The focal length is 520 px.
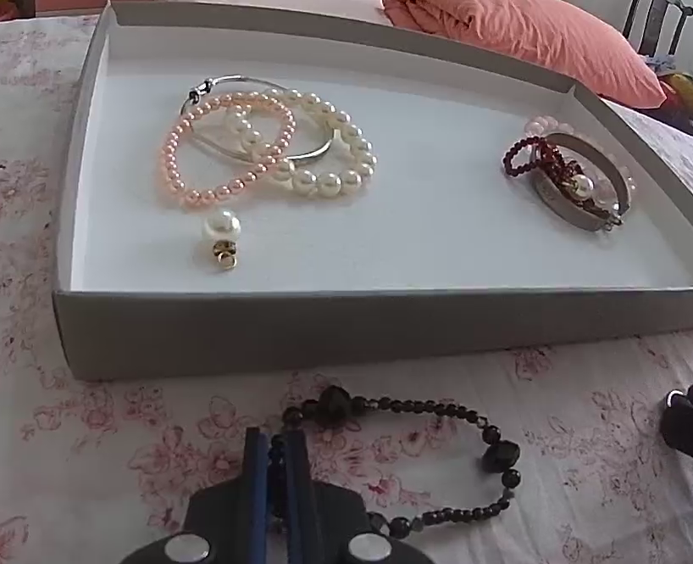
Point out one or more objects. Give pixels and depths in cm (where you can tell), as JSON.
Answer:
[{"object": "grey tray", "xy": [357, 328], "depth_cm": 13.5}, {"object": "pearl earring", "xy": [223, 235], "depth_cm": 16.8}, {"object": "orange quilt", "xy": [518, 23], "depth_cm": 108.9}, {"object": "black bead bracelet", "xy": [450, 447]}]

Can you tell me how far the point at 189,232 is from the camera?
170mm

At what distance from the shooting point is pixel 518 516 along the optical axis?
13.3 centimetres

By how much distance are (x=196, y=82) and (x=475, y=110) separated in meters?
0.17

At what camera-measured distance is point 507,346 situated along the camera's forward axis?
0.559ft

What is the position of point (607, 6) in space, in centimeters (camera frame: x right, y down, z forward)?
(159.6, -163.1, 249.7)

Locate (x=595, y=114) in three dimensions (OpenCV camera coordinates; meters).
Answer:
(0.186, -0.124, 0.338)

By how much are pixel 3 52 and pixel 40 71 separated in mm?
45

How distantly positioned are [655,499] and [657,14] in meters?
2.84

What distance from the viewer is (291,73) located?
0.886 ft

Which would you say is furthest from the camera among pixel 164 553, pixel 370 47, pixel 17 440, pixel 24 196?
pixel 370 47

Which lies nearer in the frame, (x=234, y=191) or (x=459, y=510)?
(x=459, y=510)

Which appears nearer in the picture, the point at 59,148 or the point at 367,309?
the point at 367,309

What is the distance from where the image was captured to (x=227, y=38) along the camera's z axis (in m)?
0.26

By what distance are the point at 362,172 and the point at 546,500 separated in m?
0.14

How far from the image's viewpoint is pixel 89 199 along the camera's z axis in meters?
0.17

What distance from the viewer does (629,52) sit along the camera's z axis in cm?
122.5

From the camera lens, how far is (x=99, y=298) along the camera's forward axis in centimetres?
10.1
